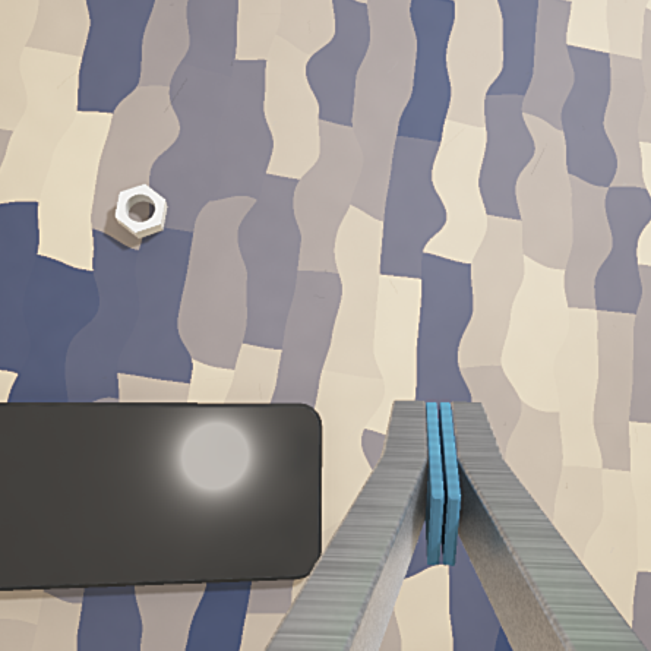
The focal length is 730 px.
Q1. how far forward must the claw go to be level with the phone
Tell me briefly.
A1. Looking down the gripper's axis, the fingertips are behind the phone by 0.110 m.

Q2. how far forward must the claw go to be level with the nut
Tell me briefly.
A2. Looking down the gripper's axis, the fingertips are behind the nut by 0.185 m.

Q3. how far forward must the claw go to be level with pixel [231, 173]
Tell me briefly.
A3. Looking down the gripper's axis, the fingertips are behind pixel [231, 173] by 0.207 m.

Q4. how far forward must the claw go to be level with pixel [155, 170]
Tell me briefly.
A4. Looking down the gripper's axis, the fingertips are behind pixel [155, 170] by 0.200 m.

